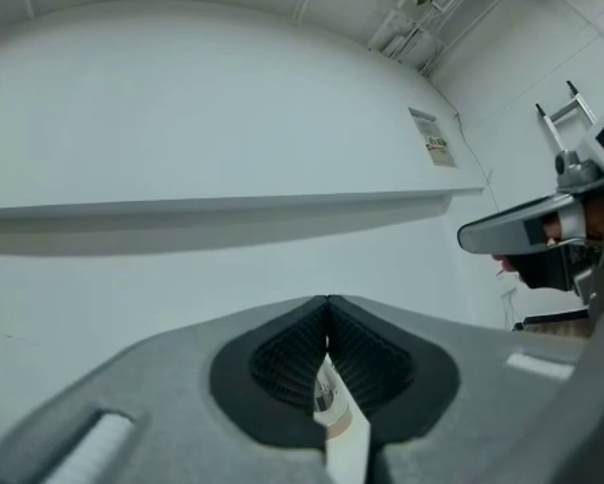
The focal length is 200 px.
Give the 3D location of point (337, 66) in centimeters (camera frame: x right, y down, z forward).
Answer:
(21.5, -117.8, 104.4)

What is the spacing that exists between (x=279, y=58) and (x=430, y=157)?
119.2cm

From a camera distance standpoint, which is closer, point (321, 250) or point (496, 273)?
point (321, 250)

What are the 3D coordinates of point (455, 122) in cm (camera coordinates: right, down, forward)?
(164.3, -124.4, 156.5)

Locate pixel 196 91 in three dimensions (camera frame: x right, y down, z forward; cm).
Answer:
(-47.6, -61.5, 68.0)

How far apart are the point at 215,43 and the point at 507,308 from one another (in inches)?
112.83

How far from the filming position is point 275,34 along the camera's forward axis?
0.921 metres

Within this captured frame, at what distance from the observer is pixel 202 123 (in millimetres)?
670

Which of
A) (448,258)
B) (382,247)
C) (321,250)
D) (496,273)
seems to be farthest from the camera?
(496,273)

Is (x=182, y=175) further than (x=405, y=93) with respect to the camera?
No

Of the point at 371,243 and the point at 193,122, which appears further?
the point at 371,243

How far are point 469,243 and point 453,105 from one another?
2.579 m

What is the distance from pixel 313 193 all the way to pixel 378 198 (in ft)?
1.446

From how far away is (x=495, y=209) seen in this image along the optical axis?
1.438 meters

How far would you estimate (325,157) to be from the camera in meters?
0.834

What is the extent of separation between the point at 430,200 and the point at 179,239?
1534mm

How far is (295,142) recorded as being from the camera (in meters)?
0.794

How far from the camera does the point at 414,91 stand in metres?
1.382

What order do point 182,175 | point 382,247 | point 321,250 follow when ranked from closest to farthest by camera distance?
point 182,175 < point 321,250 < point 382,247

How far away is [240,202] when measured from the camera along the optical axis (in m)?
0.734

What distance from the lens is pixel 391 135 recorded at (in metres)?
1.051

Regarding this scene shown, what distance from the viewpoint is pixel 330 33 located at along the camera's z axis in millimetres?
1160

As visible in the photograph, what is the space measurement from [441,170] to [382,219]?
25.91 inches
